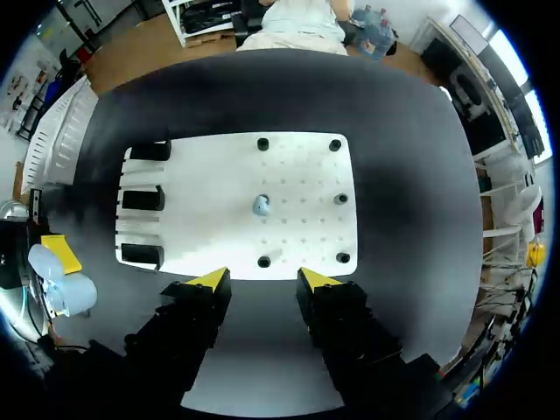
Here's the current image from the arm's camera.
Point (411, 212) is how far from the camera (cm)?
19.2cm
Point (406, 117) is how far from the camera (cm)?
21.5cm
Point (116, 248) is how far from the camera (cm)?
18.0cm
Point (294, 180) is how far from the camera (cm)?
19.2cm
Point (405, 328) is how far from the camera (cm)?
16.6cm
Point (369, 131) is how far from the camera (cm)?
20.9cm
